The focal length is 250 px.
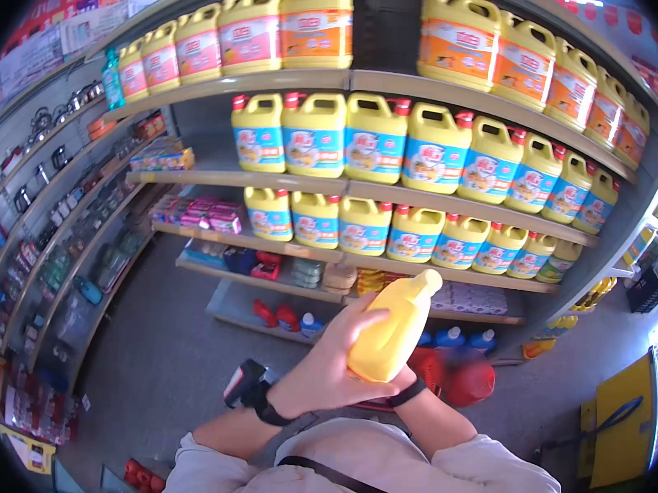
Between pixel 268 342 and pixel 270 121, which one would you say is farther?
pixel 268 342

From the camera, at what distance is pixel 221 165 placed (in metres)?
1.371

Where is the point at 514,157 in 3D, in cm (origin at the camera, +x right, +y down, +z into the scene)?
(45.0, -21.6, 46.2)

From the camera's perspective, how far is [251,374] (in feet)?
0.886

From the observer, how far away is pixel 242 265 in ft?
3.572

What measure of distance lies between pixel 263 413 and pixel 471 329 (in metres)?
1.198

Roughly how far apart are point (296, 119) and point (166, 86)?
0.411 m

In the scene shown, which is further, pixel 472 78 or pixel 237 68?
pixel 237 68

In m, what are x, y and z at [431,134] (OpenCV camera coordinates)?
(0.224, -0.247, 0.484)

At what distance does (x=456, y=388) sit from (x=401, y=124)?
1.405 metres

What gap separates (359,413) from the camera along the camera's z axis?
1181mm

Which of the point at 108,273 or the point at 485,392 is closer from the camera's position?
the point at 485,392

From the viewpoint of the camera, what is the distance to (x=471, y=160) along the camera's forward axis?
50.6cm

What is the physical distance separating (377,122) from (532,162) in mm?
408

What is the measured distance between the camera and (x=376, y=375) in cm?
25.8

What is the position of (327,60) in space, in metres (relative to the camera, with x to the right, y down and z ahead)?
(-0.004, -0.379, 0.413)

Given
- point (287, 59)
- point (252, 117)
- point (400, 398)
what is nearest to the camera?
point (400, 398)

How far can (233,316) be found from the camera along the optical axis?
4.645 ft

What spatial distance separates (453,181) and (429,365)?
1.072 meters

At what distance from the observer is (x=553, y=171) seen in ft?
1.445

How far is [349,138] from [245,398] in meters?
0.558

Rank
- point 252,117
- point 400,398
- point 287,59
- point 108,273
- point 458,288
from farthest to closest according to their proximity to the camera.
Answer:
point 108,273, point 458,288, point 252,117, point 287,59, point 400,398

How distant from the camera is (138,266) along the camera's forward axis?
1.797 m
